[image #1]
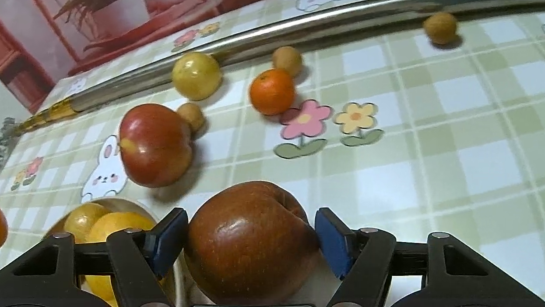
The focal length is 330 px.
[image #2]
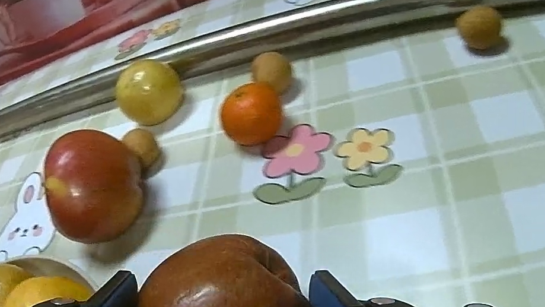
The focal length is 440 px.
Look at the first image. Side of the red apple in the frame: left.
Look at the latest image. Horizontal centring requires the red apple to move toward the right.
